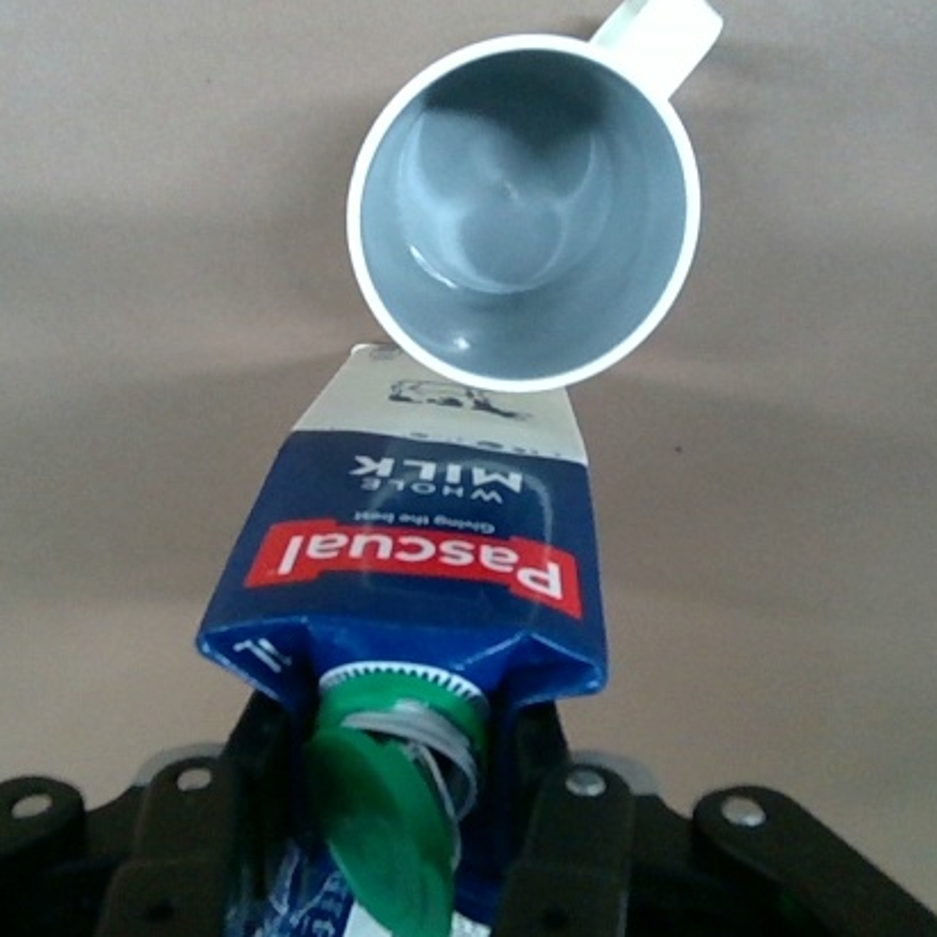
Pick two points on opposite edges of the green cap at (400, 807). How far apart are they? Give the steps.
Physical size ≈ 2.2 cm
Edge pixels: (311, 791), (450, 817)
Size in pixels = √((450 − 311)² + (817 − 791)²) = 141 px
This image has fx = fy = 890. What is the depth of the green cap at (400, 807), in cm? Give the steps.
Depth = focal length × physical size / size in pixels = 890 × 2.2 / 141 = 13.9 cm
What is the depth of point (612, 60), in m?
0.187
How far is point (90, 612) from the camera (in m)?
0.348
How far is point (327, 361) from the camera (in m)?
0.314
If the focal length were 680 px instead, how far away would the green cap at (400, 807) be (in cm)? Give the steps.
Depth = focal length × physical size / size in pixels = 680 × 2.2 / 141 = 10.6 cm
